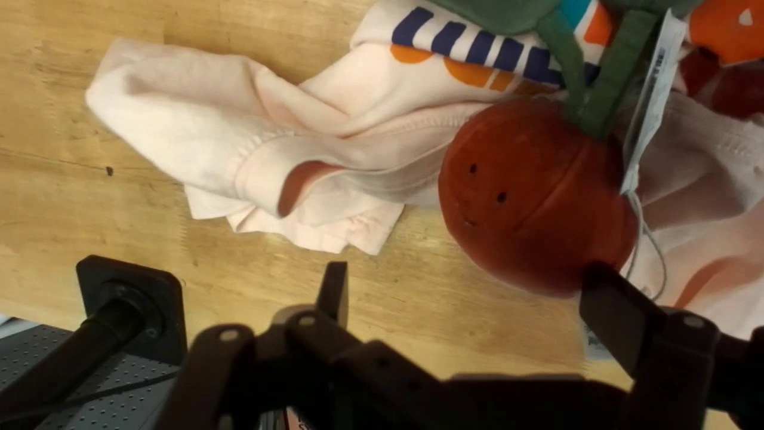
Plotting raw top-origin pixel (x, y) centers on a standard y-up chart, which point sits nearer the chart's bottom, the white tag near (653, 96) or the red-orange plush toy?
(a) the red-orange plush toy (b) the white tag
Answer: (b)
Pushing it toward the image centre, which direction does the red-orange plush toy go: right or left?
(a) right (b) left
Answer: (b)
When the red-orange plush toy is dragged toward the photo's centre, which side of it trails, left or right?
(a) left (b) right
Answer: (b)
